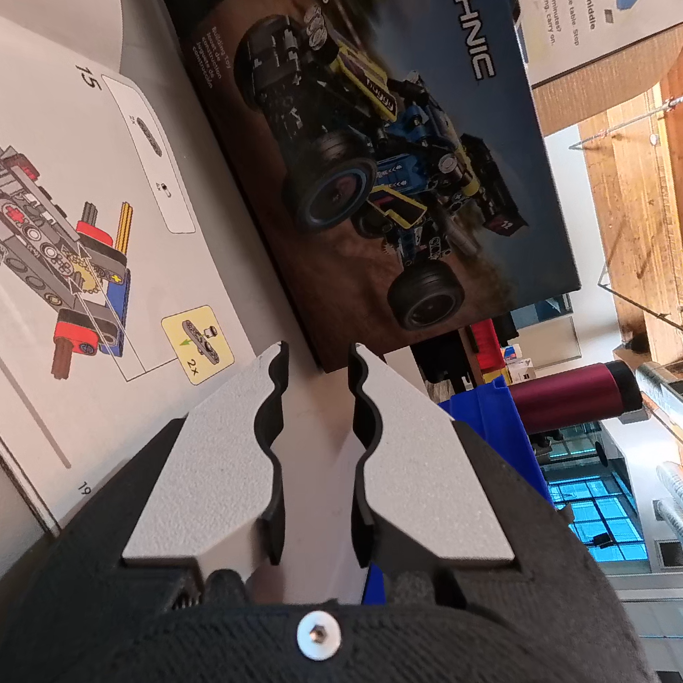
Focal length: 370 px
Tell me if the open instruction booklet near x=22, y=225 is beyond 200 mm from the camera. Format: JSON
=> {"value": false}
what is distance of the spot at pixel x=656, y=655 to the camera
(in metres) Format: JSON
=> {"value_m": 4.654}
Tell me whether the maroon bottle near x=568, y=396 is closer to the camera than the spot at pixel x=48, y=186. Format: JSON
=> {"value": false}
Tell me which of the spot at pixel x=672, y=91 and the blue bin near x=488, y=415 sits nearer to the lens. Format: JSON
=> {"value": "blue bin near x=488, y=415"}
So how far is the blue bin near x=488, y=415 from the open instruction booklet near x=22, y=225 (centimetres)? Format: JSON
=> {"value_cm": 30.2}
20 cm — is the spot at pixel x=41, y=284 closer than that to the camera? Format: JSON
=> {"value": true}
